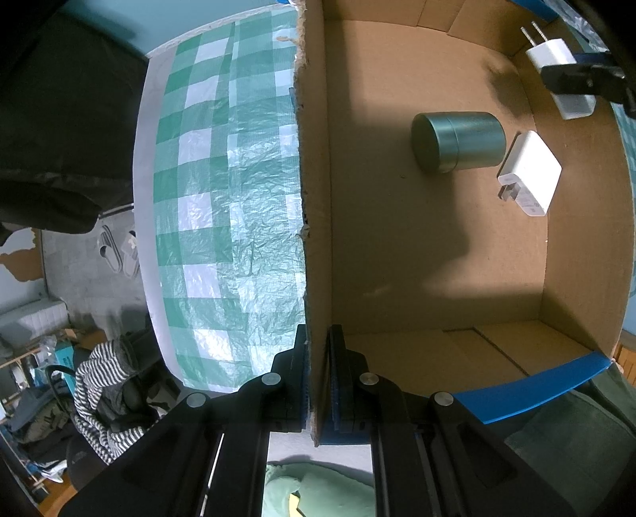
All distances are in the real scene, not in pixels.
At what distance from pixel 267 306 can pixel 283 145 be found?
0.429 ft

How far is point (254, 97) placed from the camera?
0.556ft

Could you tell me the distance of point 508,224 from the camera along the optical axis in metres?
0.163

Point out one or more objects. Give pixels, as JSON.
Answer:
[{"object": "box", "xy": [531, 172]}]

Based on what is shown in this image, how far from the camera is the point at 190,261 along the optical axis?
19.5 cm

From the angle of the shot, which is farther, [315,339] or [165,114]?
[165,114]

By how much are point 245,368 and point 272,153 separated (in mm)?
189

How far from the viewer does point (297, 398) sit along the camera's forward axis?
0.237 feet

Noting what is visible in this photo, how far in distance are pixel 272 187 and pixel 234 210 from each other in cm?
3.6

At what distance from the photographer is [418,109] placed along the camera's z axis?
156mm

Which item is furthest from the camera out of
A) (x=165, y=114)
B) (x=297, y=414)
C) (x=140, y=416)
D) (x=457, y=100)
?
(x=140, y=416)

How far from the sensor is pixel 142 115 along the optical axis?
6.87 inches

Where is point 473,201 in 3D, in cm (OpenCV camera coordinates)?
(12.8, -5.3, 16.4)

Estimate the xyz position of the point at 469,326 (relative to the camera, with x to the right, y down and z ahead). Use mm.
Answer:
(133, 52, 177)

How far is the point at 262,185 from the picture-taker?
0.597 feet

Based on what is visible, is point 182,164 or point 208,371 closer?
point 182,164

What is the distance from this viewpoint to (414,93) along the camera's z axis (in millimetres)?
153

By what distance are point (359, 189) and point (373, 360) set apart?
0.120m
